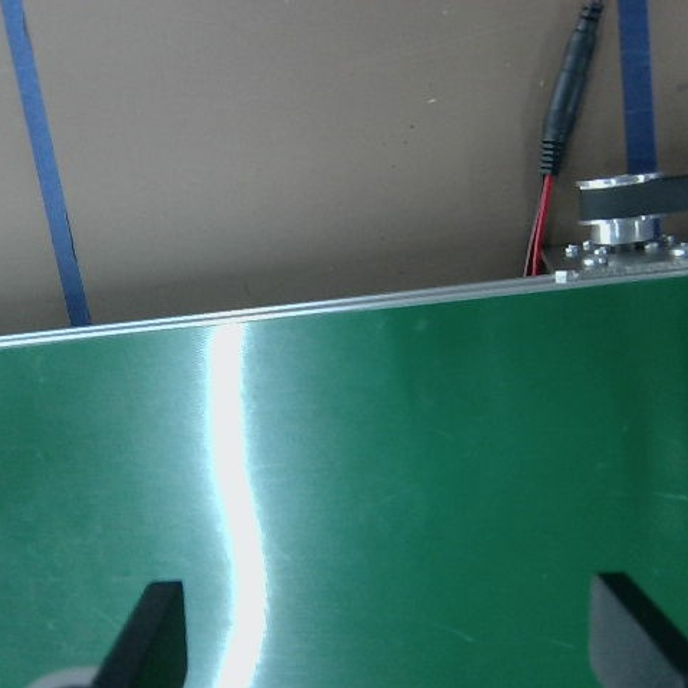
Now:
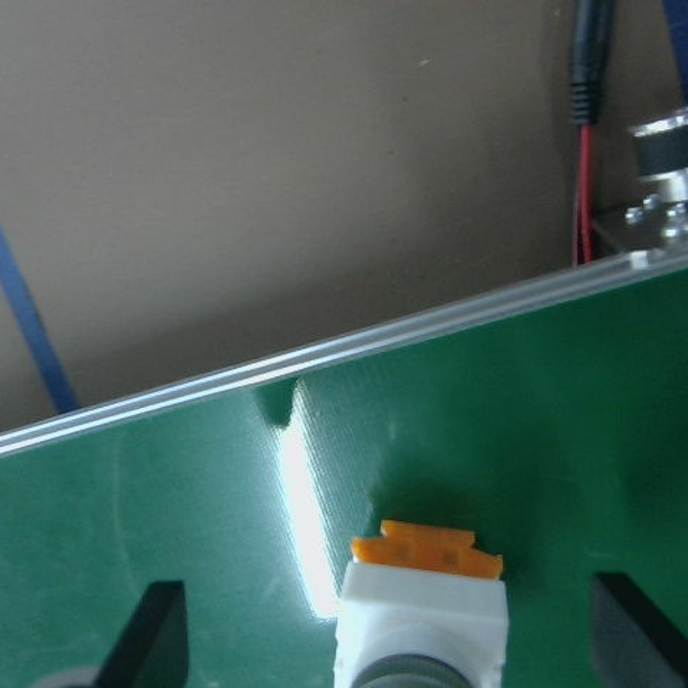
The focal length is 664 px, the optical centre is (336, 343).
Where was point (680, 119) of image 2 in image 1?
[613, 181]
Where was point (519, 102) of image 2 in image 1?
[501, 147]
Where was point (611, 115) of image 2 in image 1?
[570, 172]
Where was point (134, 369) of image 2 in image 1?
[145, 306]
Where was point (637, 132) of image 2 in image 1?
[581, 186]
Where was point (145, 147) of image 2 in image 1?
[195, 122]
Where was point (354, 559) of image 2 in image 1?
moved
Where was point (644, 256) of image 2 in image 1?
[564, 275]
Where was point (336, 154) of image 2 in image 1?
[350, 159]
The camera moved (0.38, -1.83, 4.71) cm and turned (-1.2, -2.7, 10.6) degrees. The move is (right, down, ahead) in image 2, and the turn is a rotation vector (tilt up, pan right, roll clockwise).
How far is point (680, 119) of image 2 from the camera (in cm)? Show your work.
In image 1: (613, 181)
Lens distortion: small
With the camera's turn undone = (613, 181) rotated by (1.2, 2.7, -10.6) degrees = (615, 110)
Disparity in x = 615 − 680 = -65 px
Pixels from centre = 615 − 336 = 279 px
Depth = (focal length × move right − pixels from centre × move ahead) / disparity = (664 × 0.38 − 279 × 4.71) / (-65) = (252.32 − 1314.09) / (-65) = -1061.77 / (-65) = 16.3 cm
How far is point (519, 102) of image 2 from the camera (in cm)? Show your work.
In image 1: (501, 147)
Lens distortion: small
With the camera's turn undone = (501, 147) rotated by (1.2, 2.7, -10.6) degrees = (495, 99)
Disparity in x = 495 − 519 = -24 px
Pixels from centre = 495 − 336 = 159 px
Depth = (focal length × move right − pixels from centre × move ahead) / disparity = (664 × 0.38 − 159 × 4.71) / (-24) = (252.32 − 748.89) / (-24) = -496.57 / (-24) = 20.7 cm
